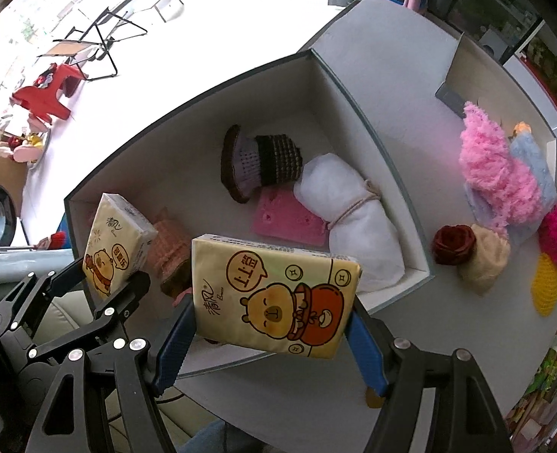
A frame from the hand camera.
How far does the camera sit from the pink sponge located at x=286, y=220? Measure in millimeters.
220

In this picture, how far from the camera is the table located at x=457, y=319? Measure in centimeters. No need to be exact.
21

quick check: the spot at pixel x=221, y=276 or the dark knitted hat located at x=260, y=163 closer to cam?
spot at pixel x=221, y=276

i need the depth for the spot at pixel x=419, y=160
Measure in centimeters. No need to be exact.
23

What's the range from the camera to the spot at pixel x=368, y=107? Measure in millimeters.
243

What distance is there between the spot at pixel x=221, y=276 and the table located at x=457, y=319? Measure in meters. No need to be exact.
0.29

